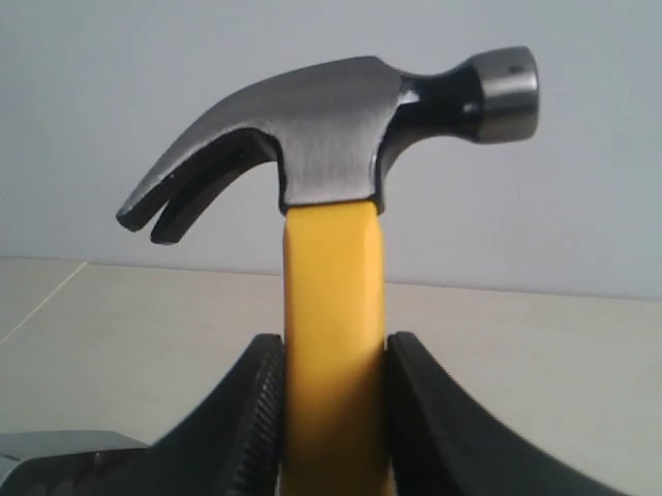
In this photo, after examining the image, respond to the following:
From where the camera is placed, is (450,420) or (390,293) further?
(390,293)

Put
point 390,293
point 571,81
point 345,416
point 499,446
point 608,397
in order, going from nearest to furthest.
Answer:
point 499,446 → point 345,416 → point 571,81 → point 608,397 → point 390,293

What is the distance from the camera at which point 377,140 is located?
0.325 feet

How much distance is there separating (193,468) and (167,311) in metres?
0.723

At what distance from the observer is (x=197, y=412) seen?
0.271ft

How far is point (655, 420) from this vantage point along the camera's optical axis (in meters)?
0.411

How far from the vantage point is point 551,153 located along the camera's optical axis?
0.433m

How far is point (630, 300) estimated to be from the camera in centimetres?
51.1

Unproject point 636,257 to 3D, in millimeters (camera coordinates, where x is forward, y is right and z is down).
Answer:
(473, 282, 27)

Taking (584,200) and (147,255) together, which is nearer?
(584,200)

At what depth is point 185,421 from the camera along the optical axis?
8.1 cm

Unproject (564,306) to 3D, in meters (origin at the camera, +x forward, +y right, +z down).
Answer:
(0.531, 0.242, 0.080)

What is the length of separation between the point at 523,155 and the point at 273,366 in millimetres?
399

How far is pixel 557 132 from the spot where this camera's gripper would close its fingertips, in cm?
36.7

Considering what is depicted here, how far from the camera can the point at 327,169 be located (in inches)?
3.94

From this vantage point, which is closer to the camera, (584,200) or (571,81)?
(571,81)

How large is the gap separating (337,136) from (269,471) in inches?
2.54

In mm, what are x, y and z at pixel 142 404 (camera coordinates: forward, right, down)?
(611, -223, 209)

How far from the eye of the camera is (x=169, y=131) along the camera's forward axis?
60.7 centimetres

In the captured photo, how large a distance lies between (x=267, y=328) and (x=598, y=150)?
16.67 inches

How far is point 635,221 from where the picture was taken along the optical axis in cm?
44.7

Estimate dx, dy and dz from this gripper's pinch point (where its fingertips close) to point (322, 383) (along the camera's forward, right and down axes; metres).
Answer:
(-0.022, -0.003, -0.004)

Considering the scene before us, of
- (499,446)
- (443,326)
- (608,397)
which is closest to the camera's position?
(499,446)

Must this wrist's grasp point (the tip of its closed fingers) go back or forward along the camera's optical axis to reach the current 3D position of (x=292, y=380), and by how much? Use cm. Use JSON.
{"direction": "back", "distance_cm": 2.0}

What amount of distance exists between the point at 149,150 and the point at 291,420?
603 millimetres

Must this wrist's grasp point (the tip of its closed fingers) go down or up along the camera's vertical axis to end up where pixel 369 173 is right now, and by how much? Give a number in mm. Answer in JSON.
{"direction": "up", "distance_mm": 45}

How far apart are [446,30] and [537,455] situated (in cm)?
37.7
